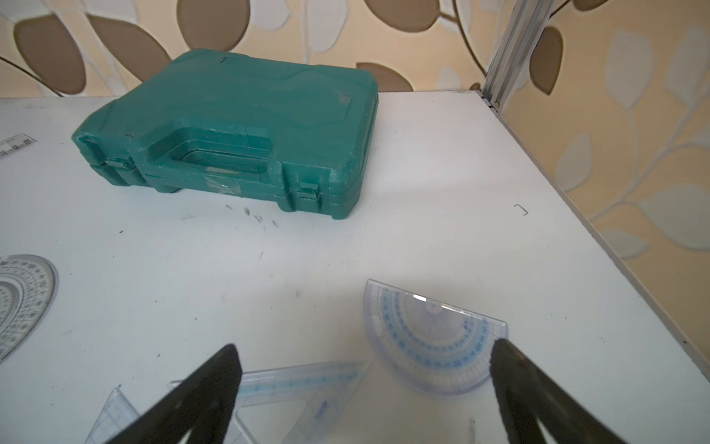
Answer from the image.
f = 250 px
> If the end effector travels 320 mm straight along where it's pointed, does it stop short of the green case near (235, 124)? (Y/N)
N
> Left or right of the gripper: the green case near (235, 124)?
Left, no doubt.
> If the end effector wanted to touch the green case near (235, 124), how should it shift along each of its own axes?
It's 120 mm left, 57 mm up and 181 mm forward.
